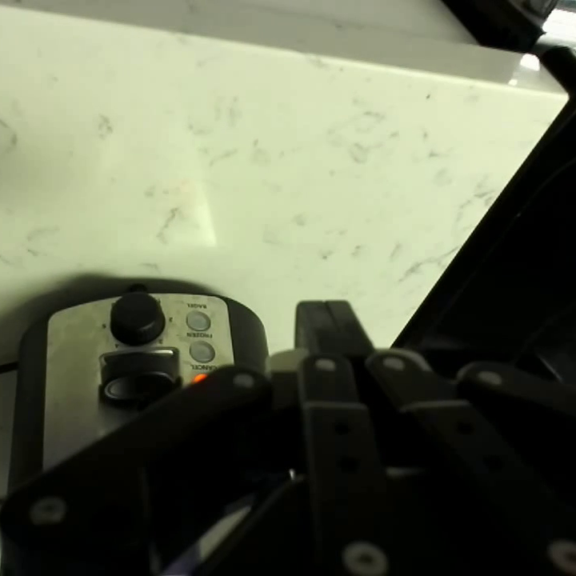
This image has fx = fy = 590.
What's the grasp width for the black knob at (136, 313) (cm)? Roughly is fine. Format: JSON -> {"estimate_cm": 3}
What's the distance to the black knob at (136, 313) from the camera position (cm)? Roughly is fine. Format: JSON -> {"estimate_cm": 31}
